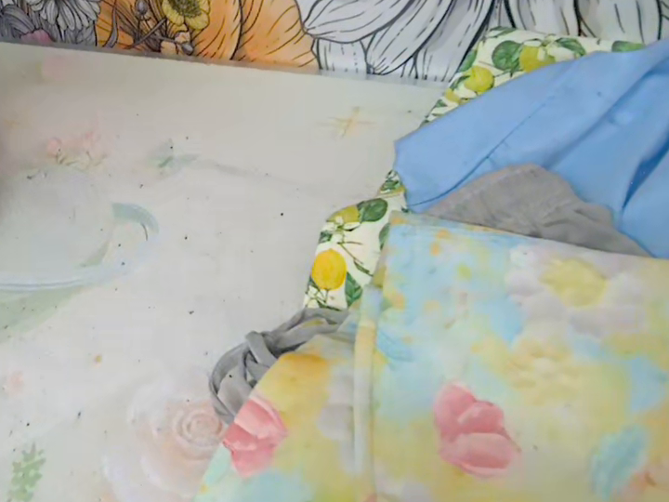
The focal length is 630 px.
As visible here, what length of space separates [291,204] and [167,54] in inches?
11.37

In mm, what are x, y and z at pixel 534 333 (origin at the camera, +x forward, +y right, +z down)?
(308, 76, 32)

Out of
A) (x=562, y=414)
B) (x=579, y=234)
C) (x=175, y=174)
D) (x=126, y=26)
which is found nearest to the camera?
(x=562, y=414)

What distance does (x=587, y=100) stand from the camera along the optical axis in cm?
38.0

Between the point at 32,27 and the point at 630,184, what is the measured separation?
645mm

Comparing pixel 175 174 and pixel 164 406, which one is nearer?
pixel 164 406

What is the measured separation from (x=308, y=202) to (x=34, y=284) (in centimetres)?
21.3

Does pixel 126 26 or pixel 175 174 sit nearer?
pixel 175 174

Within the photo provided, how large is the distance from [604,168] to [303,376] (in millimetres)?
183

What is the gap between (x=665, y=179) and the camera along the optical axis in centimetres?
36.4

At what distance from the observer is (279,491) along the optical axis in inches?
11.66

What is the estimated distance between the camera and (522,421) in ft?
0.95

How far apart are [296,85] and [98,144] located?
0.598ft

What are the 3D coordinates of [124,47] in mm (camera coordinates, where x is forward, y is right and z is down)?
(677, -233, -217)

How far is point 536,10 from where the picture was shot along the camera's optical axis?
520 mm

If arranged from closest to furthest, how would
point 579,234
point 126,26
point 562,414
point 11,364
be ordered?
point 562,414 < point 579,234 < point 11,364 < point 126,26

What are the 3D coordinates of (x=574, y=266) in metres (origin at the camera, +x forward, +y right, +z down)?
(0.328, 0.096, 0.006)

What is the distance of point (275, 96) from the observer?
56.0 cm

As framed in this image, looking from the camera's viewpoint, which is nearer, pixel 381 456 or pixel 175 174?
pixel 381 456

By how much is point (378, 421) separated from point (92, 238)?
0.899ft

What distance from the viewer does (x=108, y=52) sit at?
0.69 meters

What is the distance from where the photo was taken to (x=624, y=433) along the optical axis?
28.1cm

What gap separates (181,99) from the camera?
22.33 inches
